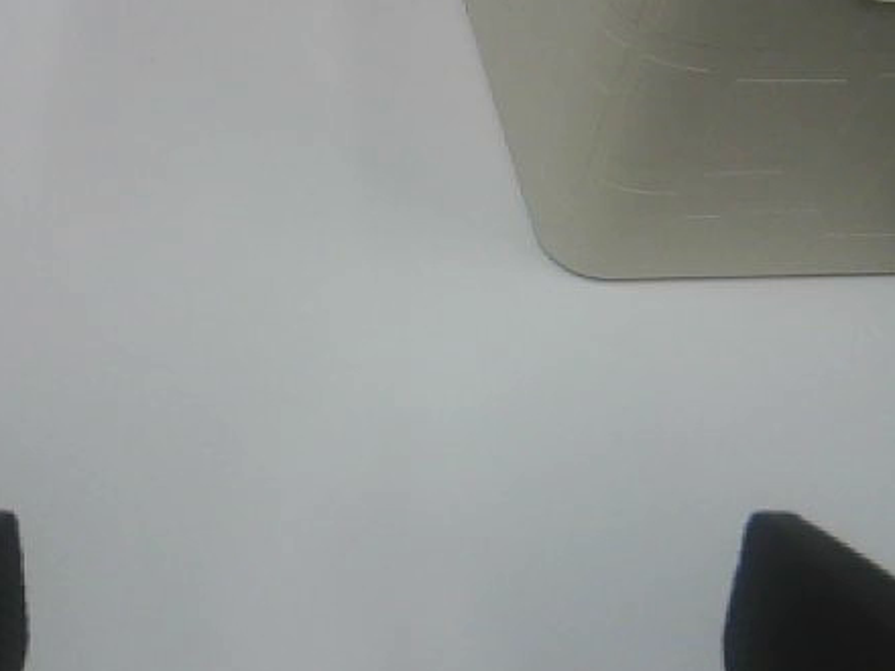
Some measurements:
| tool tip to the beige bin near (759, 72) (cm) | 31.7 |
